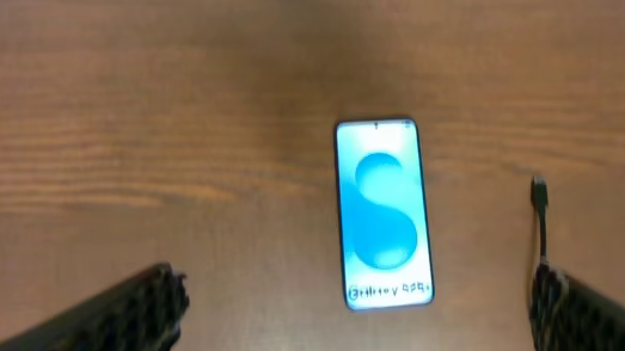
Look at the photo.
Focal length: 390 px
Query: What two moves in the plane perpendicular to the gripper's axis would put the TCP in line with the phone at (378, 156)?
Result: 14 mm right, 82 mm down.
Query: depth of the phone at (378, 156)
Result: 342 mm.
